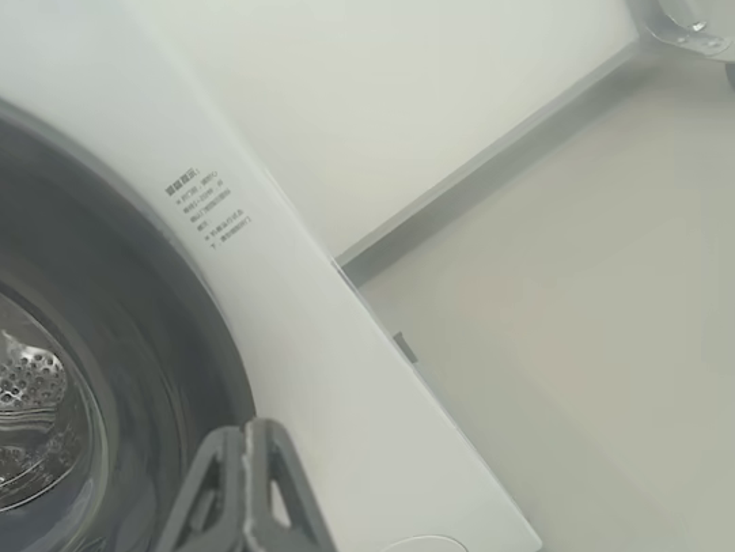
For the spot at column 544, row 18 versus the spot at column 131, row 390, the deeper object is the spot at column 544, row 18.
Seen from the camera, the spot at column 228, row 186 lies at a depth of 37 centimeters.
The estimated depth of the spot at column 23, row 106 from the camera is 32 centimeters.
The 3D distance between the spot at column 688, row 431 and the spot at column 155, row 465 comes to 44 centimeters.
